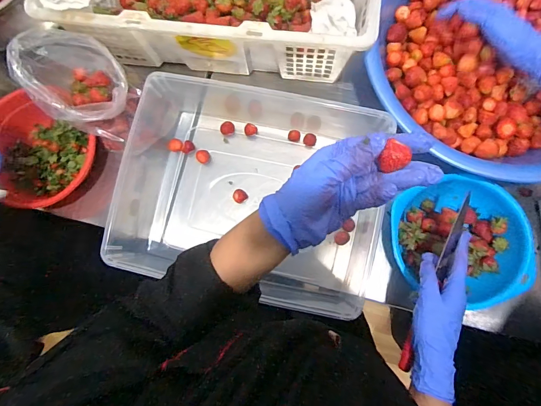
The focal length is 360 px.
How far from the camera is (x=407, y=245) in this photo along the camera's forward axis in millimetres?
534

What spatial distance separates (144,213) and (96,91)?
0.202 m

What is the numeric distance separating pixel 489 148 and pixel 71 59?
0.600 meters

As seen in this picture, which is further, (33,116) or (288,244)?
(33,116)

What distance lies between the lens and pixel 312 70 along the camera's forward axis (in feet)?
1.857

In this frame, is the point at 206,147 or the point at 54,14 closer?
the point at 54,14

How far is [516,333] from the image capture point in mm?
587

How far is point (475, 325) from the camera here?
1.811 ft

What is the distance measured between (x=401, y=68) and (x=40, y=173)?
0.606m

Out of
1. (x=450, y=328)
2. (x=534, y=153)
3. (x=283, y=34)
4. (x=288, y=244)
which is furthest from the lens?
(x=534, y=153)

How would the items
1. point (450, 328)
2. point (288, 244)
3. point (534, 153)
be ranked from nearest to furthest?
1. point (288, 244)
2. point (450, 328)
3. point (534, 153)

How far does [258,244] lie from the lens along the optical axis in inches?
12.32

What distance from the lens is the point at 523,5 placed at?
1.854ft

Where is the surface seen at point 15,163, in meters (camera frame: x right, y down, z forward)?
(-0.435, -0.068, 0.612)

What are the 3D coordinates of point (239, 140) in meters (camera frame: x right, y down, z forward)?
(-0.053, -0.106, 0.613)

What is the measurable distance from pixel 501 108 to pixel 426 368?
1.322 feet

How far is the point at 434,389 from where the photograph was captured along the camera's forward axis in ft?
1.240

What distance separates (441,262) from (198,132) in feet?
1.398

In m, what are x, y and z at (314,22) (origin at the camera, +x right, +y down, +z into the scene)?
(0.062, -0.254, 0.505)

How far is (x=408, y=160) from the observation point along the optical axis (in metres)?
0.268

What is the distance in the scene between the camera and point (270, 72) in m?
0.621

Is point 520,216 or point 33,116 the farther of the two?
point 33,116

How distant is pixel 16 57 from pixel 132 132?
0.160m
